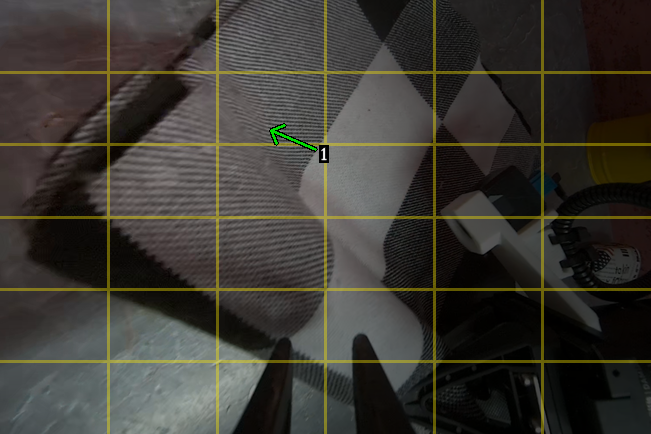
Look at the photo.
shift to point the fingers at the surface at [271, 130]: 0.03 m left / 0.04 m up
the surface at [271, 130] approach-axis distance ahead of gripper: 0.09 m
